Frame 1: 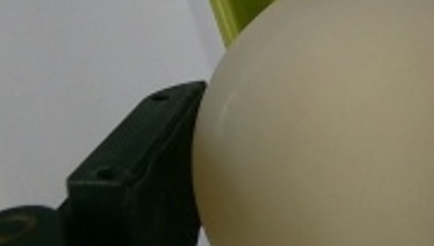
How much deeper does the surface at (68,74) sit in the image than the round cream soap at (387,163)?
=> around 147 millimetres
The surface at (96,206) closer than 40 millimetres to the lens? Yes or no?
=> no
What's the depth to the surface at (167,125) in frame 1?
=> around 85 millimetres
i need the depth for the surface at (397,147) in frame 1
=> around 72 millimetres
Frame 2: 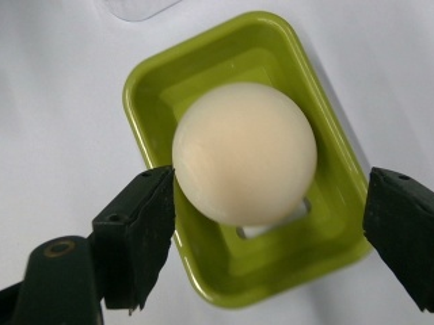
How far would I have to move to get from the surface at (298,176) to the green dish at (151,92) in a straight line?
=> around 92 millimetres
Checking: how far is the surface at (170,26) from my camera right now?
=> around 190 millimetres
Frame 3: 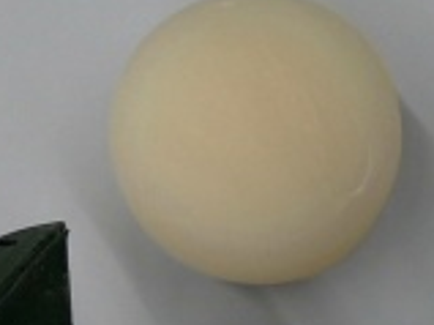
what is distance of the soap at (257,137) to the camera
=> around 123 millimetres
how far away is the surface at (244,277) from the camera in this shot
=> around 126 millimetres
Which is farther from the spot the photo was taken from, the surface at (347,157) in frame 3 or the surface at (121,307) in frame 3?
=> the surface at (121,307) in frame 3
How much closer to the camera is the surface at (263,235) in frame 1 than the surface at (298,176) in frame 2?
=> 44 millimetres
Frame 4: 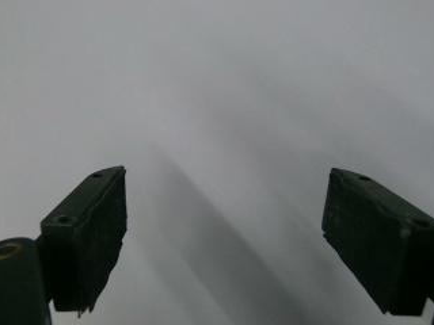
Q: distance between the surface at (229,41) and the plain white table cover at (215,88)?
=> around 29 millimetres
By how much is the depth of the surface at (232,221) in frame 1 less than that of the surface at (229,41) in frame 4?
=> 71 millimetres
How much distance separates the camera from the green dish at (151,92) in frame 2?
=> around 164 millimetres
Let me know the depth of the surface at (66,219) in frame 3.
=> around 156 millimetres
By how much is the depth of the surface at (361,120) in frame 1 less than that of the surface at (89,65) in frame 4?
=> 88 millimetres
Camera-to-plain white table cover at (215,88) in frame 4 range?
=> around 147 millimetres
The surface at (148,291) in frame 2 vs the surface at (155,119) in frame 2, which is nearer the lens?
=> the surface at (148,291) in frame 2
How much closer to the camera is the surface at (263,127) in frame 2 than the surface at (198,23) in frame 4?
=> 32 millimetres
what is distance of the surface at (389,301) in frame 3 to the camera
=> around 146 millimetres
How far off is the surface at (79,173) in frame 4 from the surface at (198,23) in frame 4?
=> around 102 millimetres
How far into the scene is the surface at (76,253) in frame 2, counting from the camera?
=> around 65 millimetres
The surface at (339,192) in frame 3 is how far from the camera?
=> around 121 millimetres
